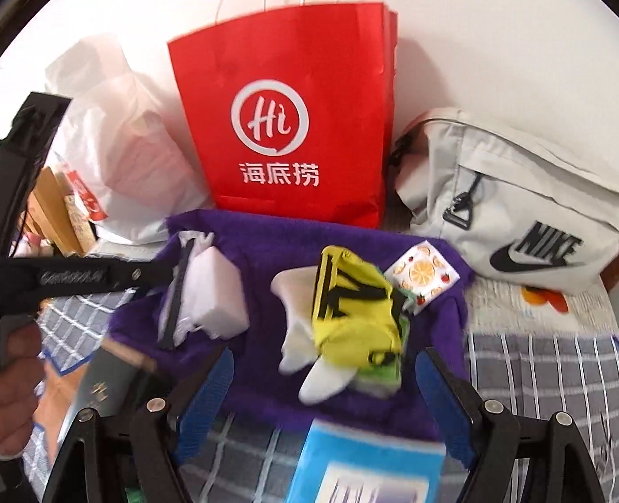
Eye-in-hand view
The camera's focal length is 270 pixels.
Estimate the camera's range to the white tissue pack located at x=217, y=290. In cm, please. 22.9 cm
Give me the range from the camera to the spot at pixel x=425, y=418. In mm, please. 159 mm
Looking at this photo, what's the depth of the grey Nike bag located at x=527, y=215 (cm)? 21.1 cm
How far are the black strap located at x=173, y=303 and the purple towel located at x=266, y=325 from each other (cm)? 10.9 cm
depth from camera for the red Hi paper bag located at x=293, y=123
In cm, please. 24.9 cm
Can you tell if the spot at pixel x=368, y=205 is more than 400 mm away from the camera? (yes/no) no
